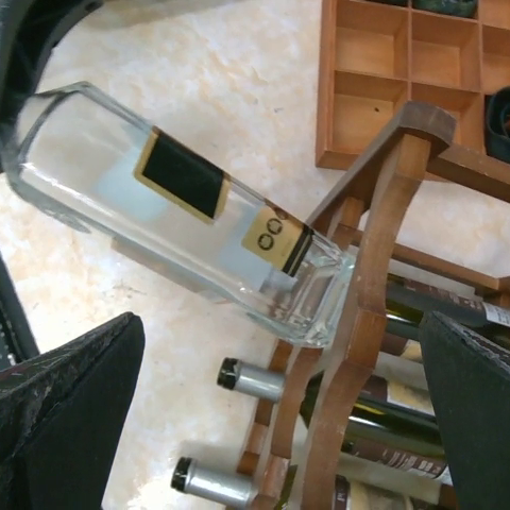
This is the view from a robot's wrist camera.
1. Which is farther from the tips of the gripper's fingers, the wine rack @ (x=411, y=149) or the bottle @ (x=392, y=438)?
The bottle.
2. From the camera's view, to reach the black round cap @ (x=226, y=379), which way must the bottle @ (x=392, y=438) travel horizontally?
Left.
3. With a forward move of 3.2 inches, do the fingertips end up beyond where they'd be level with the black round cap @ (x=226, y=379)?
No.
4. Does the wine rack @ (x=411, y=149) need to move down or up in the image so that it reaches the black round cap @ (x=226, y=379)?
Down.
